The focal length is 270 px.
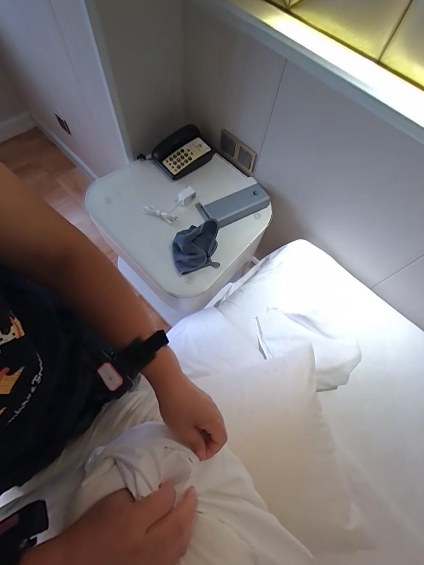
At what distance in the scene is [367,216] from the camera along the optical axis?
3.059 ft

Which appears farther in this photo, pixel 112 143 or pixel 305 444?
pixel 112 143

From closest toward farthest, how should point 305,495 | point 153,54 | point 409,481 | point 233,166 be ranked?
point 305,495, point 409,481, point 153,54, point 233,166

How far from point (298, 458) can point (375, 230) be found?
30.06 inches

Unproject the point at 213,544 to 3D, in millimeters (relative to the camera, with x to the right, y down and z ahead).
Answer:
(2, 307, 312)

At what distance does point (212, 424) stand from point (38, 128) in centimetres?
251.4

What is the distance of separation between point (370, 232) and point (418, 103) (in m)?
0.380

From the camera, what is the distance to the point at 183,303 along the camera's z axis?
98.7 cm

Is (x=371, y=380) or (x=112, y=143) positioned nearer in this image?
(x=371, y=380)

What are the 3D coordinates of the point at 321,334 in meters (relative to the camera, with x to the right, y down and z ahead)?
(0.322, 0.153, 0.783)

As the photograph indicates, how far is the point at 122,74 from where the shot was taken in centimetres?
99.3

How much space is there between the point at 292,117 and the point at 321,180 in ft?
0.816

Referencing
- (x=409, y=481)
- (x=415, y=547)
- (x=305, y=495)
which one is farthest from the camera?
(x=409, y=481)

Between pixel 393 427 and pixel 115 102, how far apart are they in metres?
1.316

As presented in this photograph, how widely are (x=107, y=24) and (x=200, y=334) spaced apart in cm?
105.5

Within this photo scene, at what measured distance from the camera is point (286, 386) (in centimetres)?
61.6

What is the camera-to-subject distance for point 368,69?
702mm

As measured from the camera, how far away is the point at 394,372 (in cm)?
80.9

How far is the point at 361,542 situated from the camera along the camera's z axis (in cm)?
55.3

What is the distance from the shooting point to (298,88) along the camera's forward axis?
29.70 inches

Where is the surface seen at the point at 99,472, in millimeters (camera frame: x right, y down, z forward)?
(-146, 246, 344)

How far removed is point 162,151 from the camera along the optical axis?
1.019 metres

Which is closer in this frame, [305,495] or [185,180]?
[305,495]
